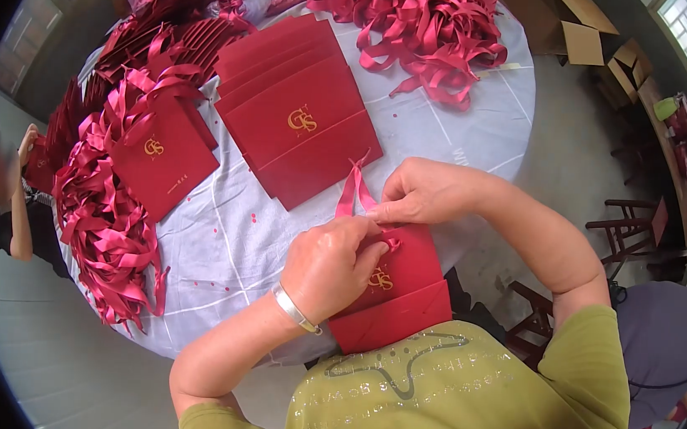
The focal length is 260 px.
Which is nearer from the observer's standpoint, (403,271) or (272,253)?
(403,271)

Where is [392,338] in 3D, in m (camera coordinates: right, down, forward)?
(0.055, 0.146, 0.272)

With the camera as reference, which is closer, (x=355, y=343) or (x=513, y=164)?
(x=355, y=343)

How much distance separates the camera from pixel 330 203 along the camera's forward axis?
311mm

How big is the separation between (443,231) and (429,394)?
0.179 metres

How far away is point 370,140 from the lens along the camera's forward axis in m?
0.293

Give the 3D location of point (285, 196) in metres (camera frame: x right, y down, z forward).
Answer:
(-0.070, -0.022, 0.303)

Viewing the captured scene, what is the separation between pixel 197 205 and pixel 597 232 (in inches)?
85.47

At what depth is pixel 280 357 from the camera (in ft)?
0.940

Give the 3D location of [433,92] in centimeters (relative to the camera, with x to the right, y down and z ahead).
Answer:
(12.7, -17.5, 31.9)

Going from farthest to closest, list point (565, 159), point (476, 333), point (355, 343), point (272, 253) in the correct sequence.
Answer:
1. point (565, 159)
2. point (272, 253)
3. point (355, 343)
4. point (476, 333)

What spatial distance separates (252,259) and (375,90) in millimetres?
281

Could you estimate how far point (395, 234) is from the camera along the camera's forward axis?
0.261 m

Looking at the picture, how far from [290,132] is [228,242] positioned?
16.2cm

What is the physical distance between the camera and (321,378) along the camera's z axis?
0.236 meters

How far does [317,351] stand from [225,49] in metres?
0.406

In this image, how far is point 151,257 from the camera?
1.001 ft

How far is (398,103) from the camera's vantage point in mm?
327

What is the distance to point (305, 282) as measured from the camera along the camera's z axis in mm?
203

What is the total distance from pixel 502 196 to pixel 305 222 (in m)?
0.221

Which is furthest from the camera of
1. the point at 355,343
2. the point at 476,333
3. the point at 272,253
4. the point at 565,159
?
the point at 565,159

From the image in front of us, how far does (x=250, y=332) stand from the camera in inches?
7.76
